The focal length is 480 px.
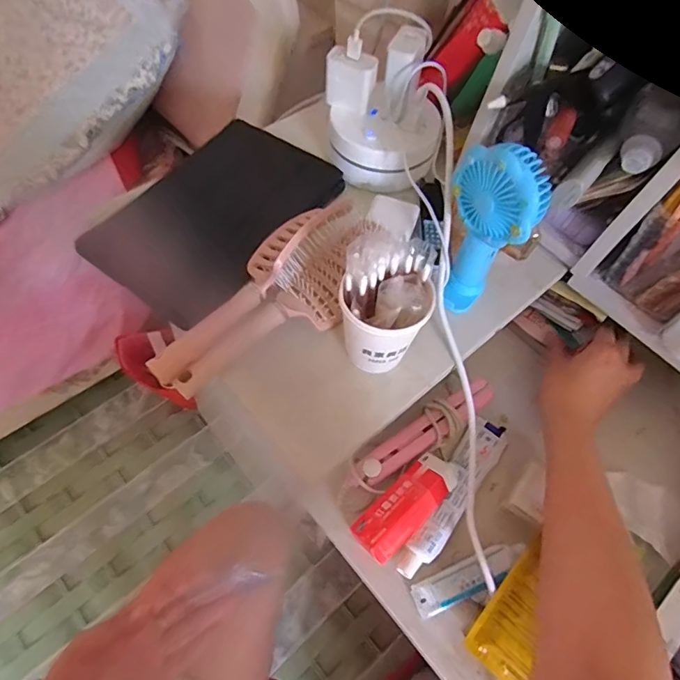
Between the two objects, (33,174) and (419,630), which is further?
(33,174)

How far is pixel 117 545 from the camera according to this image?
1019mm

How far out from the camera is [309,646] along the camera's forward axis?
0.937 metres

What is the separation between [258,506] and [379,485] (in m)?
0.235

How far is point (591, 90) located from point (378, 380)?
302mm

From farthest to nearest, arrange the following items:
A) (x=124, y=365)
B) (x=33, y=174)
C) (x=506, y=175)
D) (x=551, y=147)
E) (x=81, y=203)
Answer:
(x=124, y=365) > (x=81, y=203) > (x=33, y=174) > (x=551, y=147) > (x=506, y=175)

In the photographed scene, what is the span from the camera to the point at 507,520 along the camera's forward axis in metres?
0.469

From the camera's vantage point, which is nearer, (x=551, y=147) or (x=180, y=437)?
(x=551, y=147)

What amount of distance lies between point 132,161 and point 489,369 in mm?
786

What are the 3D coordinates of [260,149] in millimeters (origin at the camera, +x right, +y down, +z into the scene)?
(-88, -211, 535)

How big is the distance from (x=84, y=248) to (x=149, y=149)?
1.754 ft

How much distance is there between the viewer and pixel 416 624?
42.1cm

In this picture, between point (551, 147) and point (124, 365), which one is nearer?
point (551, 147)

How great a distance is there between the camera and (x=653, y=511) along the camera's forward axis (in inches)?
18.46

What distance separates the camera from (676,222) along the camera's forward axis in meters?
0.408

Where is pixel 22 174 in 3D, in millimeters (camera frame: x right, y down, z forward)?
(-509, -266, 775)

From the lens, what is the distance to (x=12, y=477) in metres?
1.074

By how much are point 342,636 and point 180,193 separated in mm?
881

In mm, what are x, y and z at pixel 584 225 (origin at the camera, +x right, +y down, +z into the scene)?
(243, -114, 480)

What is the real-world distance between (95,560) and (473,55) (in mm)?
1109

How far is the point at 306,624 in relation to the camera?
37.76 inches

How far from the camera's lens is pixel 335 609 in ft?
3.207

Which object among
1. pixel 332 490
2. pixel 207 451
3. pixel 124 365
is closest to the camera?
pixel 332 490
